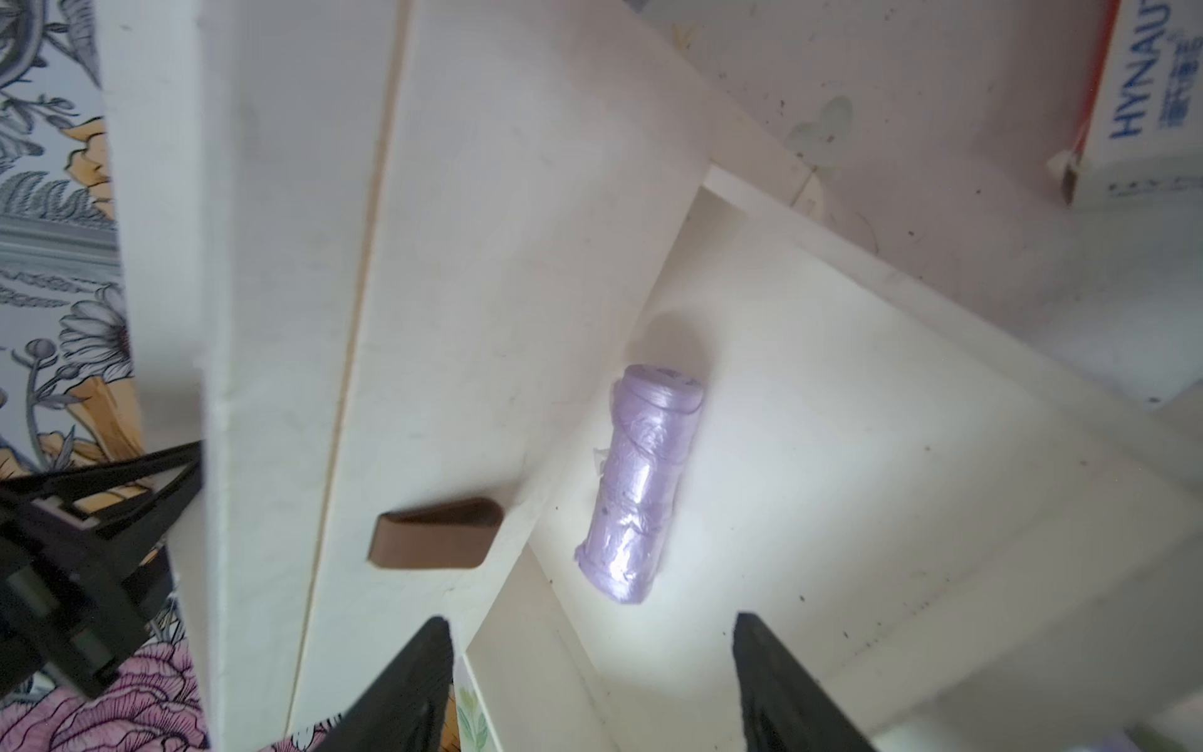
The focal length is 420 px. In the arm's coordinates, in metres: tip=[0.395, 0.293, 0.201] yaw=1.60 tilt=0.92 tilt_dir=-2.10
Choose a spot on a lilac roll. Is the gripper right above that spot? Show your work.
Lilac roll: at (658, 398)
Where the gripper would land: (803, 521)
Error right in the picture ≈ -0.041 m
Error up in the picture ≈ 0.046 m
Picture right, in the arm's axes = (cos(yaw), sin(yaw)) = (cos(1.60), sin(1.60)) = (-0.029, 1.000)
Picture up, in the arm's axes = (-sin(yaw), cos(yaw)) = (-1.000, -0.029)
Move = error right × picture right + error up × picture up = -0.041 × (-0.029, 1.000) + 0.046 × (-1.000, -0.029) = (-0.045, -0.042) m
Target = tip + move = (0.395, 0.293) + (-0.045, -0.042) = (0.350, 0.251) m
Distance to move = √((-0.045)² + (-0.042)²) = 0.062 m
Lined up (within 0.02 m)? 0.062 ≥ 0.02, so no
